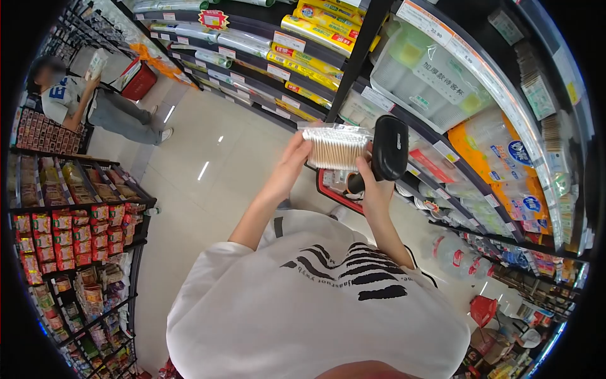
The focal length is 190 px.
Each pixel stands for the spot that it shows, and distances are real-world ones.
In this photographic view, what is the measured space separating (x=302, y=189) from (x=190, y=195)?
0.924 m

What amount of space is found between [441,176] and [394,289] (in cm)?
67.0

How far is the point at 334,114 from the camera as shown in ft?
2.244

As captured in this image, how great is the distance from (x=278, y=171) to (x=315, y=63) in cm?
43.4

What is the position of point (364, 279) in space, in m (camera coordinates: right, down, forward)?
(0.091, 0.146, 0.260)

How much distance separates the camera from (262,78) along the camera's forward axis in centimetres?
82.4

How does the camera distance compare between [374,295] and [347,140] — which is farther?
[347,140]

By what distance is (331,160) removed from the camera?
1.094 ft

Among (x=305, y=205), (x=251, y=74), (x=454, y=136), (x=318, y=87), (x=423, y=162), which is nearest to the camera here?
(x=454, y=136)

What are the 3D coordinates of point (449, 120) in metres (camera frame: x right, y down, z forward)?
(0.377, -0.164, 0.380)

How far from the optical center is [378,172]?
0.282 metres

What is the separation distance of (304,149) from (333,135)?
2.01 inches

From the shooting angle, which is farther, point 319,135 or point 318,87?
point 318,87

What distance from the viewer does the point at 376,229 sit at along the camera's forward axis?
1.080 feet

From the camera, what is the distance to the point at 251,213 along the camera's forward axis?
33.6 cm

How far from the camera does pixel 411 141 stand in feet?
1.910

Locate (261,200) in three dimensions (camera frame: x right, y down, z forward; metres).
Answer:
(-0.073, 0.027, 0.322)

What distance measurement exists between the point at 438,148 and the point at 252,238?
575 mm

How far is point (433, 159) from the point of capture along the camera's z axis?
61.6 cm

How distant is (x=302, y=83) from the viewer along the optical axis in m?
0.632

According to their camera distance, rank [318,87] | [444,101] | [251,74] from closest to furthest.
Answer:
[444,101]
[318,87]
[251,74]

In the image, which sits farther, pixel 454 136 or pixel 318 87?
pixel 318 87

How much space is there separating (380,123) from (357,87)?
0.279 m
